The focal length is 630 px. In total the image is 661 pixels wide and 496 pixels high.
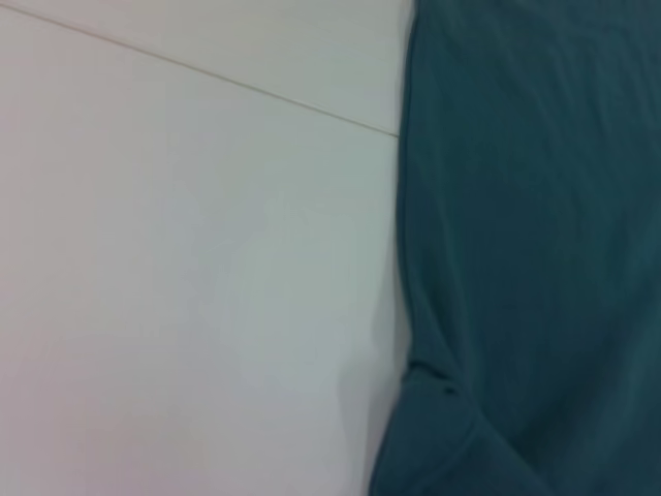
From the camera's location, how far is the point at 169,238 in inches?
9.28

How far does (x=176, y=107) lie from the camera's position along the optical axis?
27.1 cm

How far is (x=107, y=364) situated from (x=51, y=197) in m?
0.067

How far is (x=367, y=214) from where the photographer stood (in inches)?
10.93

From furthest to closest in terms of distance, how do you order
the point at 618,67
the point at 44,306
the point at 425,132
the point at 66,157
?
the point at 618,67, the point at 425,132, the point at 66,157, the point at 44,306

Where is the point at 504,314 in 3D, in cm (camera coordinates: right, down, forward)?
(7.6, 2.6, 26.8)

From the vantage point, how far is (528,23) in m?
0.413

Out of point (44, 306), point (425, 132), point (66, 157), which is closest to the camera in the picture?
point (44, 306)

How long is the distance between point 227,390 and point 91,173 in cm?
9.8

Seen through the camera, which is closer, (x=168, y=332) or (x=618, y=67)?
(x=168, y=332)

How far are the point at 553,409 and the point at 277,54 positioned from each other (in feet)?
0.678

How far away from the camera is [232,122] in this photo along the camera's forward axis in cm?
27.9

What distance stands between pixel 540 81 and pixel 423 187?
5.47 inches

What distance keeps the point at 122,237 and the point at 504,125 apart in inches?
8.49

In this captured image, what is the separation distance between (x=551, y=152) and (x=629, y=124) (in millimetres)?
81

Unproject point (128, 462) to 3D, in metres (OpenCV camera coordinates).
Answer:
(-0.058, 0.063, 0.190)

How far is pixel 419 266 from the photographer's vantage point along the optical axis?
0.879ft

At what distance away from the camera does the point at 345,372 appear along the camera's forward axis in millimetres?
232

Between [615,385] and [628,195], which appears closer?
[615,385]

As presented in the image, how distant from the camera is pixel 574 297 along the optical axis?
11.38 inches

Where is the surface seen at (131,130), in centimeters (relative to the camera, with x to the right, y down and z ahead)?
(-7.8, -4.9, 25.6)

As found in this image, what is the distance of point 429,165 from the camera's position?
305 mm

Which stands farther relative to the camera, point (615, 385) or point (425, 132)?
point (425, 132)
